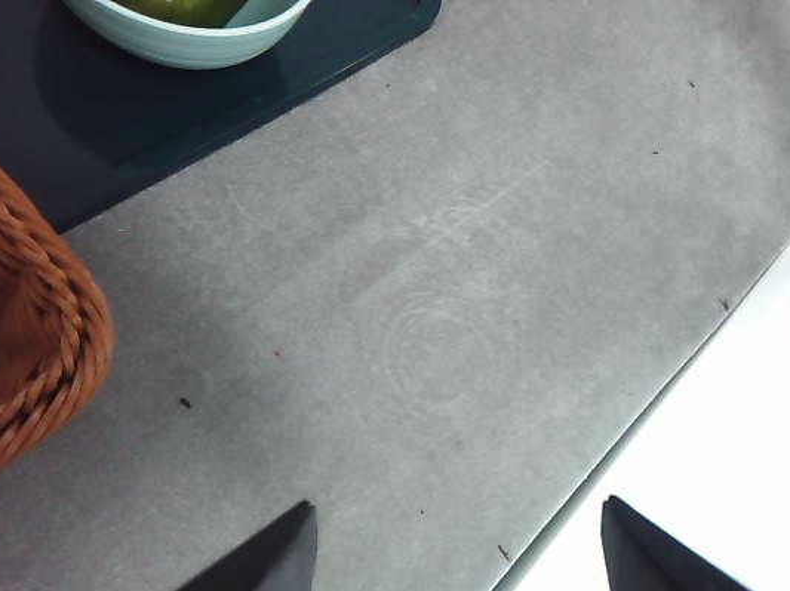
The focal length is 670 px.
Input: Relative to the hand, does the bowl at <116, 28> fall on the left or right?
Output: Left.
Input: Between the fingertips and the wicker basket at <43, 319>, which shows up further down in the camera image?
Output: The fingertips are further down in the camera image.
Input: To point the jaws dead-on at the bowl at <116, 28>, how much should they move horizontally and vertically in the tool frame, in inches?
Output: Go 5.5 in left and 3.9 in up.
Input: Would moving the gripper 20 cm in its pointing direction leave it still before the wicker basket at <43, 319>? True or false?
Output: false
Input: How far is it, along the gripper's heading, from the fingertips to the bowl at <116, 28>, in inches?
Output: Roughly 7.8 in.
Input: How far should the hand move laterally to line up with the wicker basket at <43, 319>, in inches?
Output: Just about 5.3 in left.
